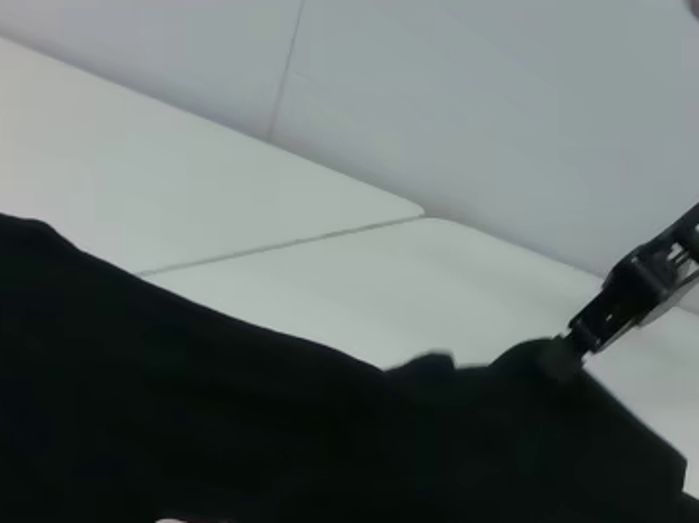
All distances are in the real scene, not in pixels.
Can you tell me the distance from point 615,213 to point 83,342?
0.496 metres

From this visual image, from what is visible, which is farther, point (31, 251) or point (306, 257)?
point (306, 257)

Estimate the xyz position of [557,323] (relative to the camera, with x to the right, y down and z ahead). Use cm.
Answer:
(13.3, 4.0, 76.4)

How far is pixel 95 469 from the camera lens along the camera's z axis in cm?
42.4

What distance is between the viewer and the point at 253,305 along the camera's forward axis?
0.642m

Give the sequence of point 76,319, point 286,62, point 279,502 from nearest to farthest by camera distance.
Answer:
point 279,502 → point 76,319 → point 286,62

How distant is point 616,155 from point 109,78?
48.8cm

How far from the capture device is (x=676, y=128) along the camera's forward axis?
34.04 inches

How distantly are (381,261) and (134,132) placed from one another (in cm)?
26.2

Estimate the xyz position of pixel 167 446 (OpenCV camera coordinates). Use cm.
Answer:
(-7.1, 7.2, 45.7)

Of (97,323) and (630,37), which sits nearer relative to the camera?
(97,323)

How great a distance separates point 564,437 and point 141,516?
231 mm

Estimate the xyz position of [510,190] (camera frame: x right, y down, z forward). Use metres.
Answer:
(0.127, -0.057, 0.934)

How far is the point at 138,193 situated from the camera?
77.8 cm

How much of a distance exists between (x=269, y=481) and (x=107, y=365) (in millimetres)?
102

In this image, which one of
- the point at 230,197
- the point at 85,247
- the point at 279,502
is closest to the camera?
the point at 279,502

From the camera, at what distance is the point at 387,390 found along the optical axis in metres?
0.545

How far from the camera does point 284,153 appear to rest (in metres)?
1.011

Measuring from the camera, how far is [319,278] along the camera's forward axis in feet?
2.354

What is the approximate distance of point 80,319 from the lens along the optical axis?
0.547 meters

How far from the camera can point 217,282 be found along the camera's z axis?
659 millimetres

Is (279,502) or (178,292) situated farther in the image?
(178,292)

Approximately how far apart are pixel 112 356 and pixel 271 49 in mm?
548
